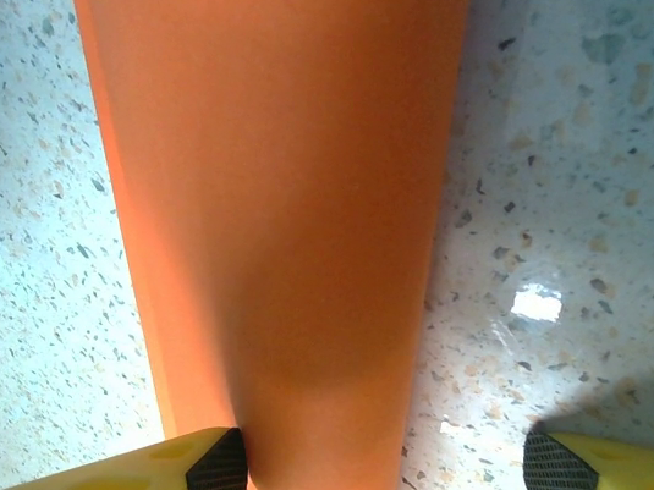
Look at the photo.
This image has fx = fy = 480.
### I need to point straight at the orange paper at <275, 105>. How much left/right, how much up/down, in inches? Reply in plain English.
Shift it 0.5 inches left and 2.6 inches up.

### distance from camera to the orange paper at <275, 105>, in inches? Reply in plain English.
Roughly 2.2 inches.

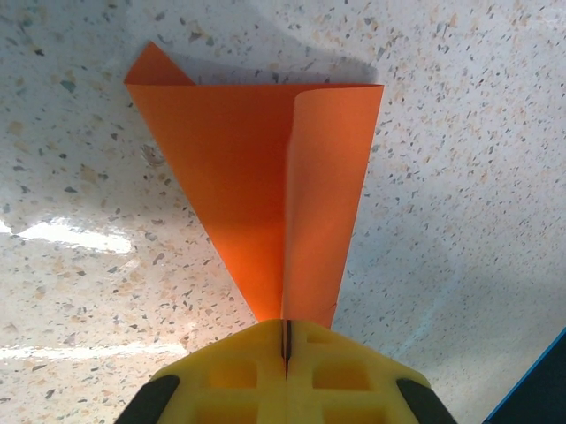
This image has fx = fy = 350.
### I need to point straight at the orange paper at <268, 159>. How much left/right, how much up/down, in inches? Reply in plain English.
Shift it 0.3 inches left and 1.5 inches up.

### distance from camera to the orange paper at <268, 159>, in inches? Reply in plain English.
Roughly 4.4 inches.

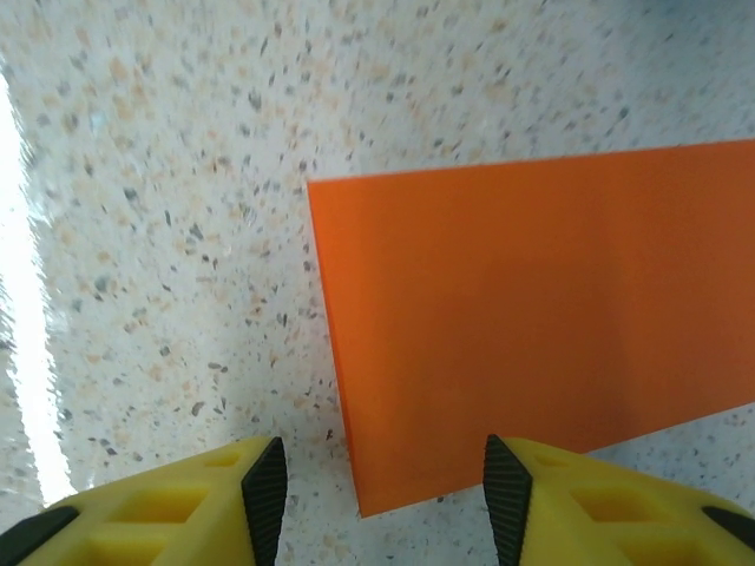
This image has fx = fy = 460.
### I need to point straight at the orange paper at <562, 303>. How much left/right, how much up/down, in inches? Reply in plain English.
Shift it 2.3 inches right and 0.1 inches up.

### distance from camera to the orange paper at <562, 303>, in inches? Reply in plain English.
Roughly 5.9 inches.

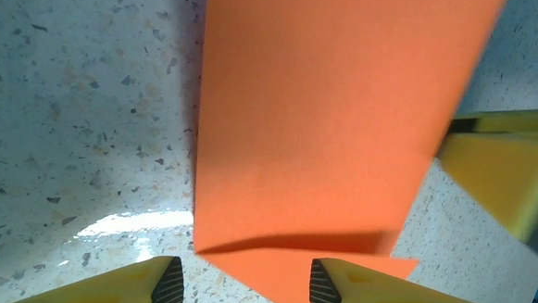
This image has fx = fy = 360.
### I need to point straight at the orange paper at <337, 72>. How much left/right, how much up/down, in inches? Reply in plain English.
Shift it 1.2 inches right and 1.5 inches up.

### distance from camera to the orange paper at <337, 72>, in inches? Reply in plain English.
Roughly 4.7 inches.

